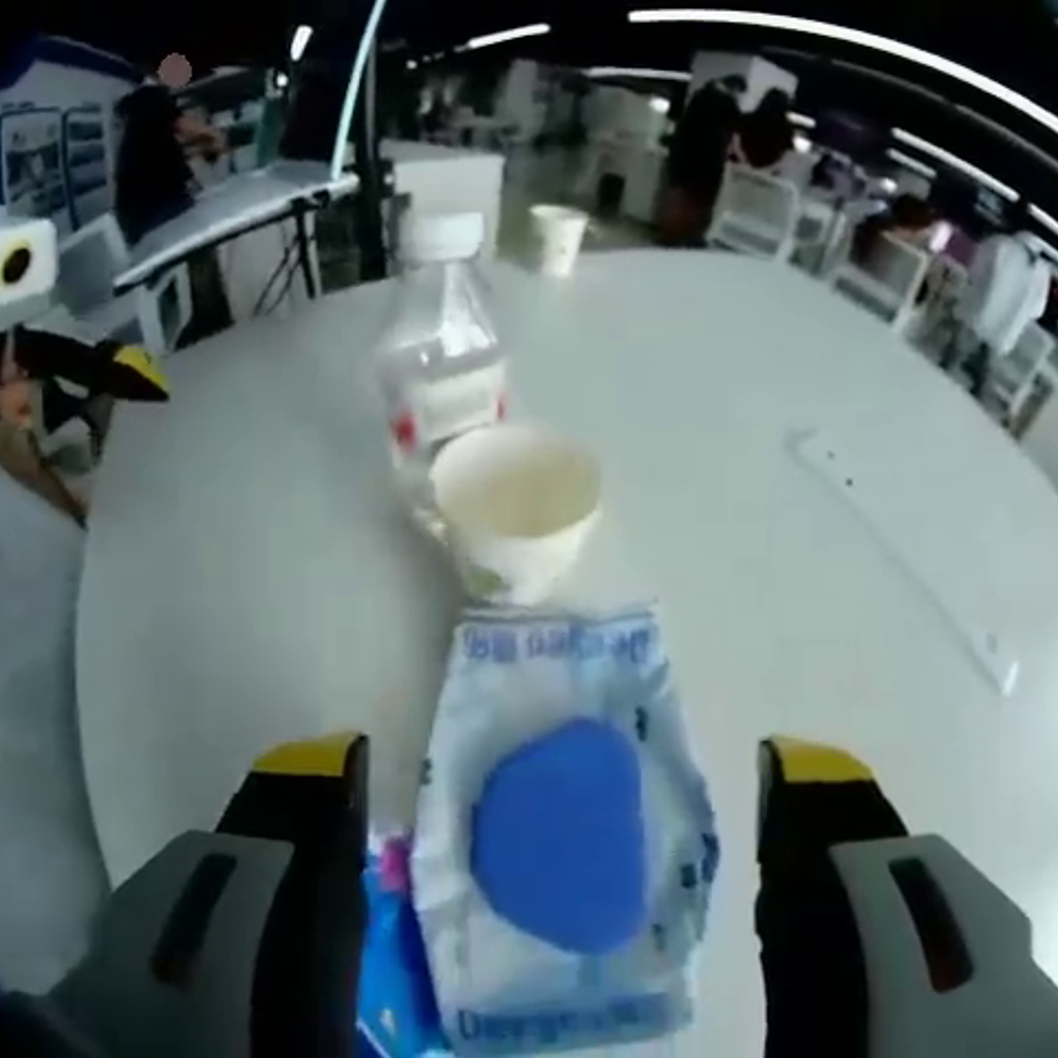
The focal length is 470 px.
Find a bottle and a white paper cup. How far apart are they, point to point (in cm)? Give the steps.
Bottle: pixel (439, 351), depth ≈ 17.2 cm
White paper cup: pixel (514, 486), depth ≈ 21.0 cm
Offset in the image plane ≈ 5.8 cm
Depth offset = 21.0 - 17.2 = 3.8 cm
Total distance = √(offset in the image plane² + depth offset²) = √(5.8² + 3.8²) = 6.9 cm
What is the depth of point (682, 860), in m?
0.17
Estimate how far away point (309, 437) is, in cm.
31.0
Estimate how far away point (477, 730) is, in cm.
19.5
